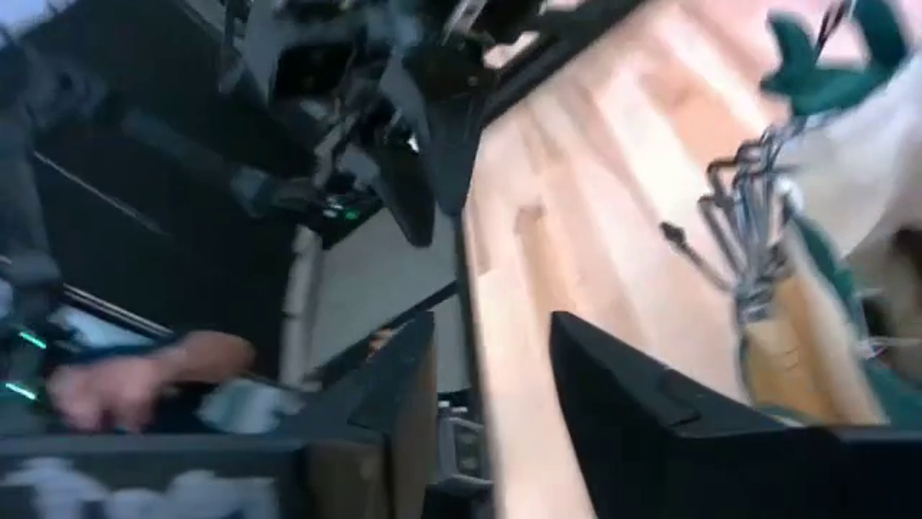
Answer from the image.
axial distance tip to the bag at x=853, y=176 = 86 mm
sideways and up-down gripper shift to the bag at x=853, y=176 = right: 144 mm, up: 21 mm
